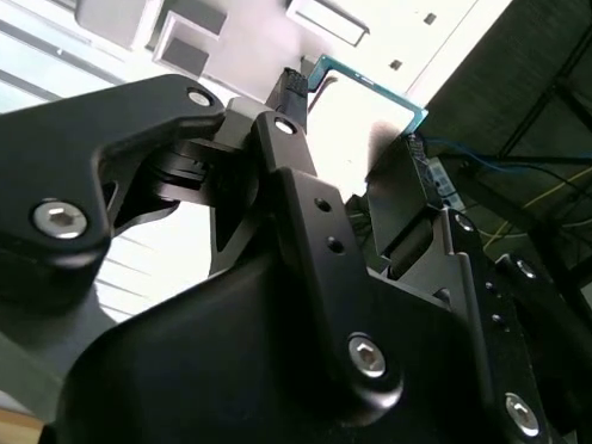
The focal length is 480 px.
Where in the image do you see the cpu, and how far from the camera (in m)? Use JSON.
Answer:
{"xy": [368, 111], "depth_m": 0.148}

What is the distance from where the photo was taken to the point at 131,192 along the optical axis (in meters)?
0.107

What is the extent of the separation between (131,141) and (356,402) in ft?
0.197

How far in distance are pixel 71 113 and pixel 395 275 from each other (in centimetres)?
9.1

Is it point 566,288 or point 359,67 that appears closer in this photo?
point 359,67

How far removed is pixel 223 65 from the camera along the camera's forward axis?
34.9cm

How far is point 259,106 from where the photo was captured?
13.0 centimetres

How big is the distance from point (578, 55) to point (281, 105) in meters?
1.304

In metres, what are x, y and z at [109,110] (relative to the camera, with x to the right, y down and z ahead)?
(-0.035, -0.021, 0.091)

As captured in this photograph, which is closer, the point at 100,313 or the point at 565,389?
the point at 100,313

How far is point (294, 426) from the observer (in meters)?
0.062

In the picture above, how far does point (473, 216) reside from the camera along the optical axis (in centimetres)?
150.5

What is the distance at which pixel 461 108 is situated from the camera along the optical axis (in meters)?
1.273

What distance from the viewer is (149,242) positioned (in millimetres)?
480

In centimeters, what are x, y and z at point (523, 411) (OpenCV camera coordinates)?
(3.6, 3.0, 7.4)

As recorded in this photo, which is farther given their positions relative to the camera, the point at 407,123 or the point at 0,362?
the point at 407,123

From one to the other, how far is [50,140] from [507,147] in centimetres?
142.4

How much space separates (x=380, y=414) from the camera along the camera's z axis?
0.213 feet
